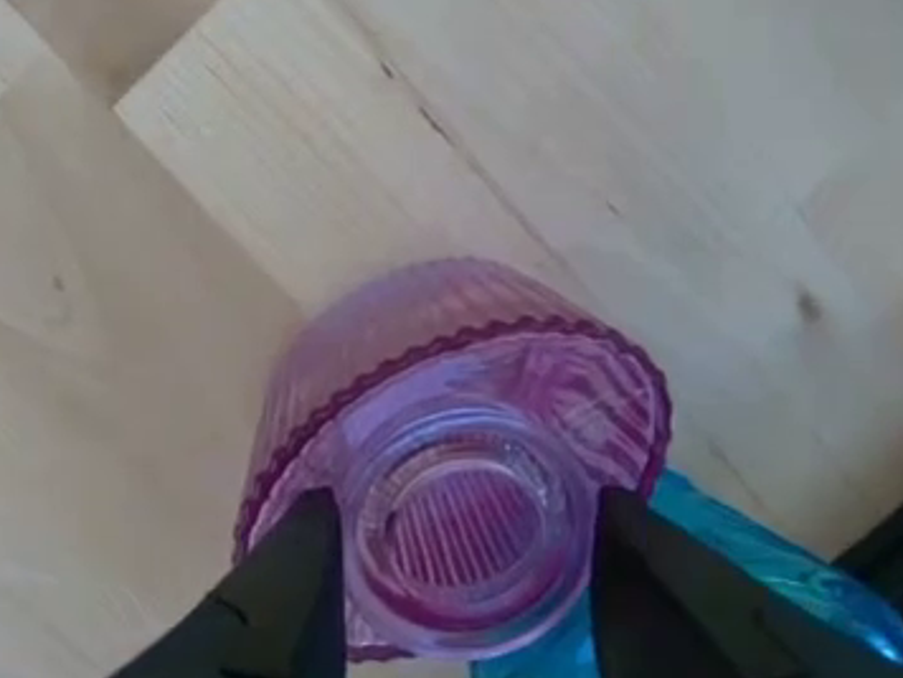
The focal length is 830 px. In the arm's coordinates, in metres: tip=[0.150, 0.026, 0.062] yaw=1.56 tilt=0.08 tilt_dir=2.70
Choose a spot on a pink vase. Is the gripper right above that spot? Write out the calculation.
Pink vase: pixel (455, 476)
Going straight down, the gripper lands at: (480, 527)
Offset right in the picture: about -0.003 m
Offset up in the picture: about 0.007 m
Picture right, in the arm's axes = (cos(yaw), sin(yaw)) = (cos(1.56), sin(1.56)) = (0.011, 1.000)
Picture up, in the arm's axes = (-sin(yaw), cos(yaw)) = (-1.000, 0.011)
Move = offset right * picture right + offset up * picture up = -0.003 * (0.011, 1.000) + 0.007 * (-1.000, 0.011) = (-0.007, -0.003) m
New position = tip + move = (0.150, 0.026) + (-0.007, -0.003) = (0.143, 0.023) m
Distance to move = sqrt((-0.007)^2 + (-0.003)^2) = 0.008 m
Lined up (within 0.02 m)? 0.008 < 0.02, so yes
